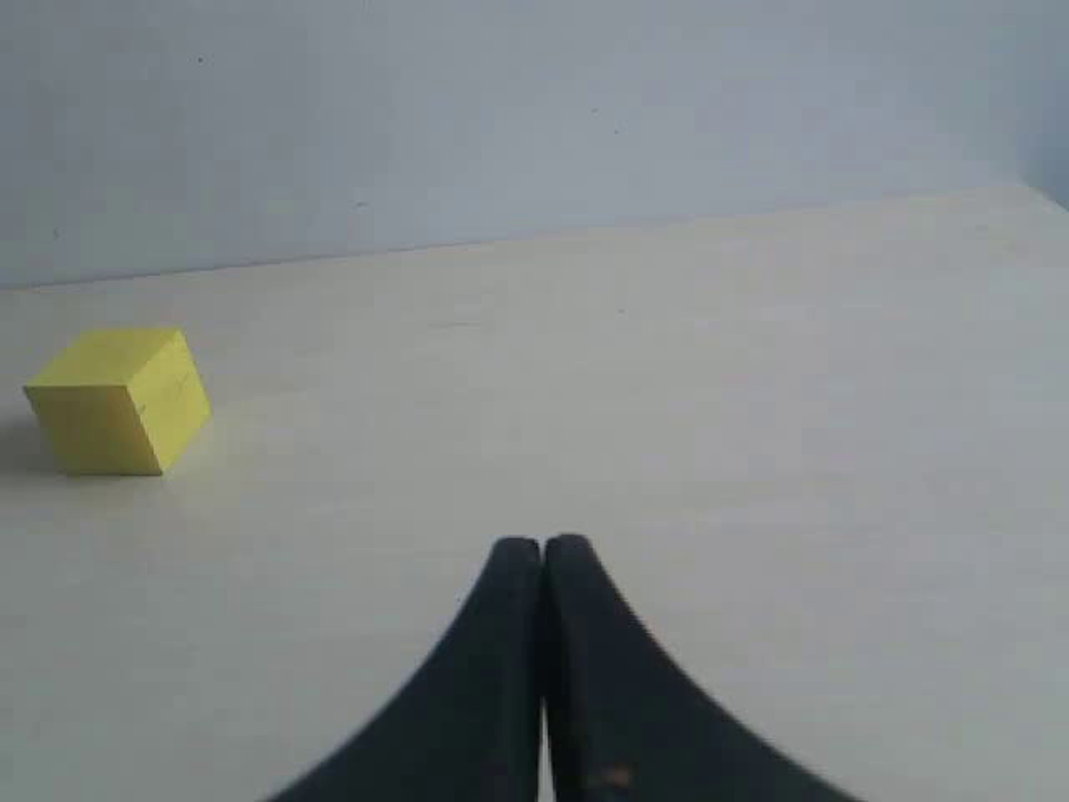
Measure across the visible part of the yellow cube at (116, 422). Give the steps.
Physical span ≈ 8.1 cm
Edge pixels: (116, 329), (116, 475)
Span in pixels = 475 − 329 = 146 px
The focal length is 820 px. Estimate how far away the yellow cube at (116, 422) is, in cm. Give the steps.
Depth = focal length × physical span / span in pixels = 820 × 8.1 / 146 = 45.5 cm
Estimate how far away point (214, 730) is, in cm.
31.9
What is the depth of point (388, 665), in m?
0.335
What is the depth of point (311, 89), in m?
0.621
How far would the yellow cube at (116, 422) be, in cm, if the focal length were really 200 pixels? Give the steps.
Depth = focal length × physical span / span in pixels = 200 × 8.1 / 146 = 11.1 cm
